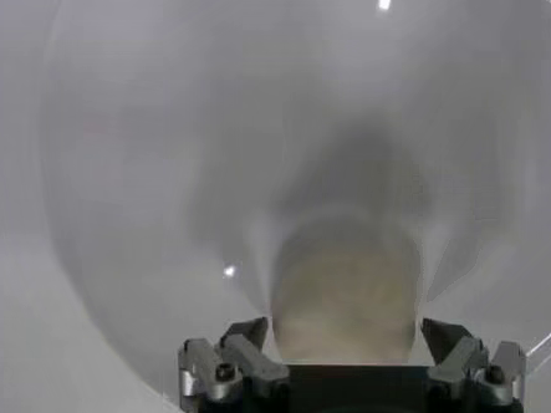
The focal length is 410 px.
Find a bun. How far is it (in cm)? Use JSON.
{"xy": [347, 280], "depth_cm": 24.2}
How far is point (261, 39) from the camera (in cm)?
21.7
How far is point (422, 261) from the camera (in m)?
0.24
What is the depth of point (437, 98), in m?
0.23
